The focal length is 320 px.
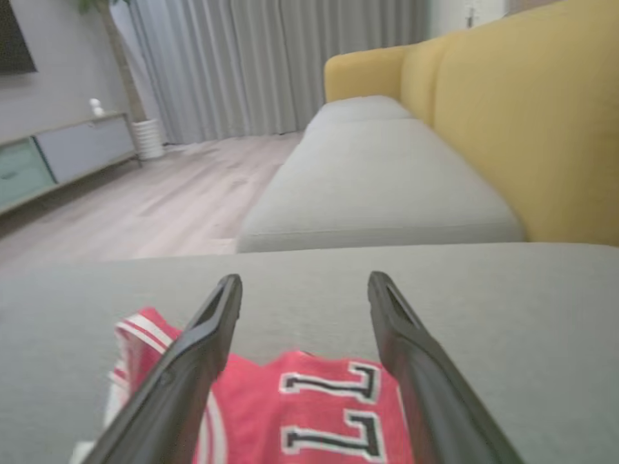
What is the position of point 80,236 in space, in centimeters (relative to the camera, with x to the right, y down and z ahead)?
(-123.2, 2.1, 166.0)

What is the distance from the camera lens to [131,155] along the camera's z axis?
284.2 cm

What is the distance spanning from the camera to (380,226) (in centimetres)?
60.0

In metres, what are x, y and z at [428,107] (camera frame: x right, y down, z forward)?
(0.563, -0.590, 1.567)

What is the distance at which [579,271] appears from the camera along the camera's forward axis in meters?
0.360

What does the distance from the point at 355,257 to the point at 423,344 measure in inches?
14.19

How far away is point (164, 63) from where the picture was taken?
3567mm

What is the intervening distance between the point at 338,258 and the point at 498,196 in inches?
16.35

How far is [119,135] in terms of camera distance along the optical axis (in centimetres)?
270.3

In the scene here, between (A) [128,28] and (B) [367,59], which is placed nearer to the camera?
(B) [367,59]

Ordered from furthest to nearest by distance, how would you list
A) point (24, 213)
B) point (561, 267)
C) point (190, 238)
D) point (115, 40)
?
point (115, 40)
point (24, 213)
point (190, 238)
point (561, 267)

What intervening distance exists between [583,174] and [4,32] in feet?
10.296

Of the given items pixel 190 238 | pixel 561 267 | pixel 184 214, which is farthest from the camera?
pixel 184 214

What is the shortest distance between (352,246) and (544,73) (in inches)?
17.85

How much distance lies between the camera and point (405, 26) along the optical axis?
3187 millimetres

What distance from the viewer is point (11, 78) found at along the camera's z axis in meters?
2.114

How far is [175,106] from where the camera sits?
376.8 centimetres

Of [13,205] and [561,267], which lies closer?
[561,267]

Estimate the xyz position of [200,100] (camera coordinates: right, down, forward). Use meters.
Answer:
(-1.246, -1.498, 3.709)

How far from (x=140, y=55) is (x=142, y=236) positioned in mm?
2947

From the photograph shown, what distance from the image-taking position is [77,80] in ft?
8.663

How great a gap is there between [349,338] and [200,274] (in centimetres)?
23.9

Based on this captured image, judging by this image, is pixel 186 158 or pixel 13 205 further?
pixel 186 158
